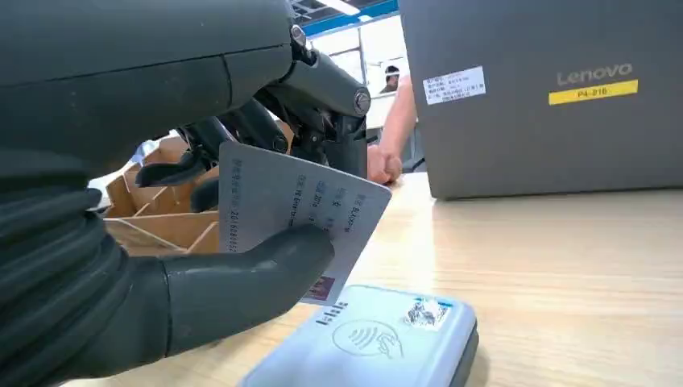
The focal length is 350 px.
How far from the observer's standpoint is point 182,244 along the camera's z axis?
276mm
